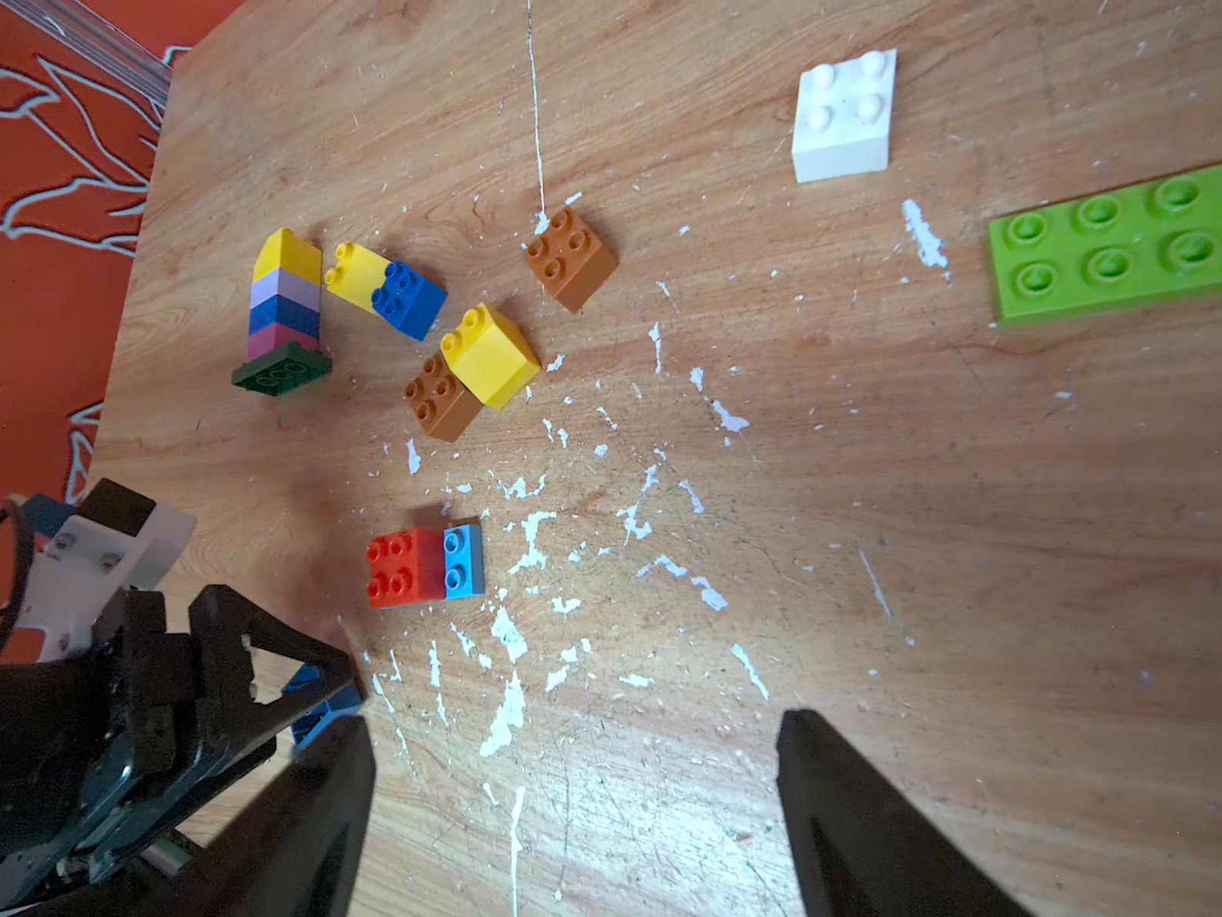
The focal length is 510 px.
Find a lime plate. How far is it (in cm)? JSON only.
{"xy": [1156, 238], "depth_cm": 14.6}
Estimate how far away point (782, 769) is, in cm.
10.5
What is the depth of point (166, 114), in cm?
61.9
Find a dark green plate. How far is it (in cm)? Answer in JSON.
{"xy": [286, 371], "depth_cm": 34.5}
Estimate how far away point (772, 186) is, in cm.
21.7
